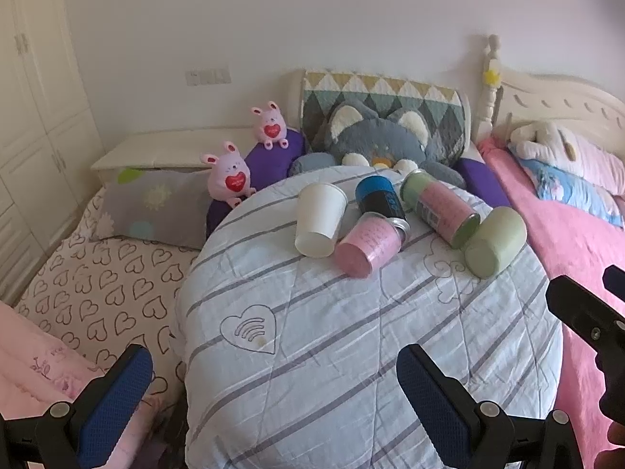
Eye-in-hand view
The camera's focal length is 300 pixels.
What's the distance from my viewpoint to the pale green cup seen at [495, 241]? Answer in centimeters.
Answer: 31.3cm.
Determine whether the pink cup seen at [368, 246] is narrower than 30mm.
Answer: No.
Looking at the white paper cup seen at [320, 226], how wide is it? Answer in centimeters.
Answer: 6.0cm.
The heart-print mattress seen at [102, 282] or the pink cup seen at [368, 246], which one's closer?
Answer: The pink cup.
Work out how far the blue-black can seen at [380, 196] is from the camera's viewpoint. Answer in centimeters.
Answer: 39.0cm.
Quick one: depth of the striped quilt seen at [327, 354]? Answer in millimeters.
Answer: 296mm.
